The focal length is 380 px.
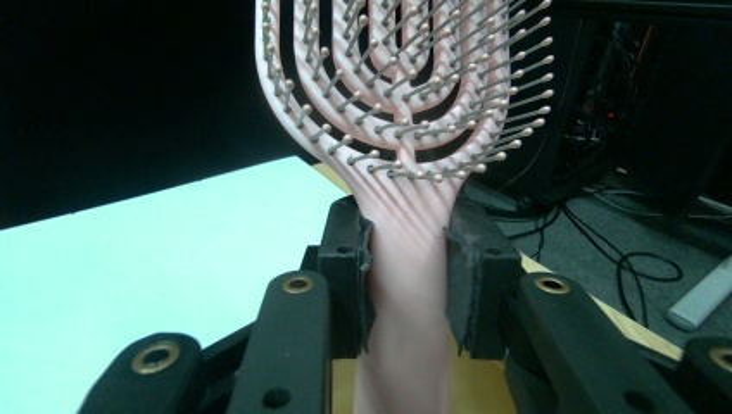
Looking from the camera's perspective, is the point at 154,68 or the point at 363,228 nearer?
the point at 363,228

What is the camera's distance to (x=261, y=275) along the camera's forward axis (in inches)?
11.94

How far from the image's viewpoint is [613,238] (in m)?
1.428

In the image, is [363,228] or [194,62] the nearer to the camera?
[363,228]

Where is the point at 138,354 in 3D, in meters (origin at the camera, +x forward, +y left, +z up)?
(0.057, 0.035, -0.023)

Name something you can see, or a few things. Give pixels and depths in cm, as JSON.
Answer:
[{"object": "handle", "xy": [410, 250], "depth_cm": 9.0}]

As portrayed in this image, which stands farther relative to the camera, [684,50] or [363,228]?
[684,50]

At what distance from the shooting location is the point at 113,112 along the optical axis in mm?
502

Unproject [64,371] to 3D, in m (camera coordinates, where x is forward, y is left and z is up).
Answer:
(0.228, 0.184, -0.101)

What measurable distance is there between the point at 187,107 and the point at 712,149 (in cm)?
163.3

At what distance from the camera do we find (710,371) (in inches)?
2.18

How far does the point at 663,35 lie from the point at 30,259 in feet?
6.574

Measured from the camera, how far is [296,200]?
402 mm

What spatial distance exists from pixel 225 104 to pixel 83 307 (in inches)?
15.40

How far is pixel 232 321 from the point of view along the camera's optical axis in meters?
0.262

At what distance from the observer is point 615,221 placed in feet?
4.996

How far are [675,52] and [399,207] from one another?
1.866 meters

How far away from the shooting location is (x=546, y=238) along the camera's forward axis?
142.5 centimetres
